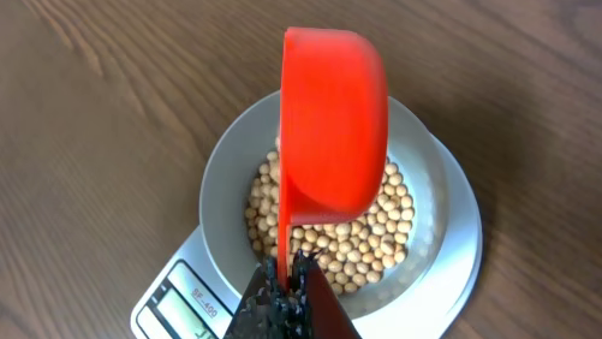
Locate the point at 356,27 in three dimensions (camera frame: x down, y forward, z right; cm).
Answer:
(-11.2, 30.7, 4.3)

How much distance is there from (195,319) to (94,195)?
14.7cm

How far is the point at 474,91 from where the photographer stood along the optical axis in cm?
26.8

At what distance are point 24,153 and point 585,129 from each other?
0.447m

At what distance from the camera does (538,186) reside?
0.791 feet

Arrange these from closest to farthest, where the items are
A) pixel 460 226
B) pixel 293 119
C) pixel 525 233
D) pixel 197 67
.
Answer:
1. pixel 293 119
2. pixel 460 226
3. pixel 525 233
4. pixel 197 67

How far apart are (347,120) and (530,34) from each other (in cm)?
24.2

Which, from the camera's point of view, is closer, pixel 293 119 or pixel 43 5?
pixel 293 119

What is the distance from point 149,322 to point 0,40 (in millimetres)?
381

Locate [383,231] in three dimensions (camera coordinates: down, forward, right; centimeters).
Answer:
(3.2, 20.8, 4.3)

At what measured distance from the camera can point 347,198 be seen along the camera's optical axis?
0.318 feet

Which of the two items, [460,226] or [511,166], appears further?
[511,166]

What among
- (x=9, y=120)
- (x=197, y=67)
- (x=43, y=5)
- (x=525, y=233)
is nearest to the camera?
(x=525, y=233)

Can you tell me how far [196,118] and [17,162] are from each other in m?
0.189

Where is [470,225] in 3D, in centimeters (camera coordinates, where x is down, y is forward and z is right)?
(2.9, 20.8, 8.7)

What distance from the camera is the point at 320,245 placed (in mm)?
211

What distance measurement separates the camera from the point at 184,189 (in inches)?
11.73

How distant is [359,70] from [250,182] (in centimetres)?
14.0

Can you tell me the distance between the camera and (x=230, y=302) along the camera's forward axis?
24.1 cm

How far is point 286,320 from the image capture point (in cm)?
7.3

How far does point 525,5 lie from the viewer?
279mm

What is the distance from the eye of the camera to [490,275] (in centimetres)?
23.2

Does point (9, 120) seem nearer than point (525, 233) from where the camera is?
No
